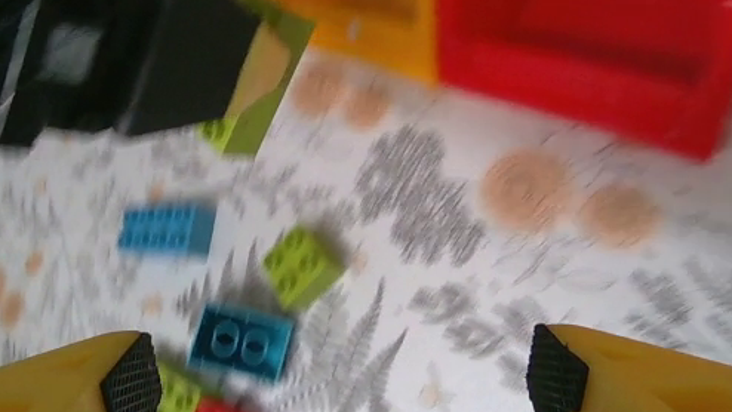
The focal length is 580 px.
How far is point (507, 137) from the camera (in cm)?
28.7
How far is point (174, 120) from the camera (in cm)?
18.2
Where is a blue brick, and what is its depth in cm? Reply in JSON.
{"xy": [245, 341], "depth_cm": 29.8}
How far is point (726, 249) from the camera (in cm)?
22.3
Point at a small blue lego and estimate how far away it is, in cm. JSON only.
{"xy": [162, 227], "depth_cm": 36.3}
